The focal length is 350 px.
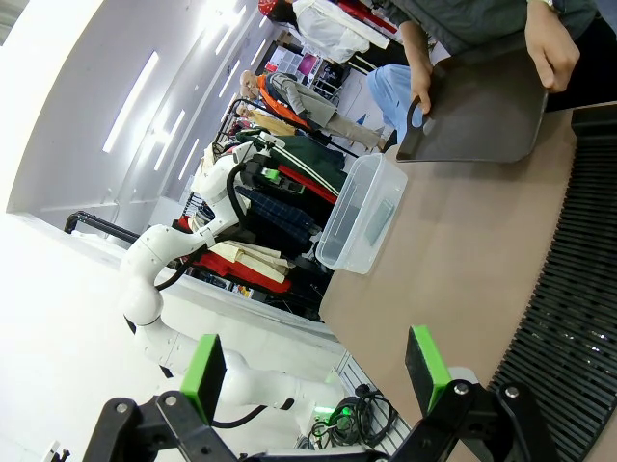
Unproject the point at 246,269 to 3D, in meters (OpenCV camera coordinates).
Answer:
(-0.376, 0.193, 2.063)

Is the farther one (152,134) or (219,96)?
(219,96)

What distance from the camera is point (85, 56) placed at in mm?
2099

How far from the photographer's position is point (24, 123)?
1757 millimetres

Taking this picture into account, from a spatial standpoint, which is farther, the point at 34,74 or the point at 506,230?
the point at 34,74

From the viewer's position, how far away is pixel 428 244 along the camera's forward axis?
70.4cm

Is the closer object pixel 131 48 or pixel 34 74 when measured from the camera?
pixel 34 74

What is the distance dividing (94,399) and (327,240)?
4.749 ft

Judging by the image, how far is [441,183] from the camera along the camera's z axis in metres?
0.745

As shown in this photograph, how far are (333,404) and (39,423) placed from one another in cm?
158.1

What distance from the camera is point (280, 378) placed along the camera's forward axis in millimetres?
947

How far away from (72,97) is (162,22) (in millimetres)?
1302

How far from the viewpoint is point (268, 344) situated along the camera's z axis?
1910 mm

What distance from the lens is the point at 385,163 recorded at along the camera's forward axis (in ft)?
2.745

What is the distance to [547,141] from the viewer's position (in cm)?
47.2

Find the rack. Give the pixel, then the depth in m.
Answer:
(578, 318), 0.318 m

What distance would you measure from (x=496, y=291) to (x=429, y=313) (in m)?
0.158

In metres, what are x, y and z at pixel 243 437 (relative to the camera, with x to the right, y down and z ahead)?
(-0.312, 0.949, 1.451)
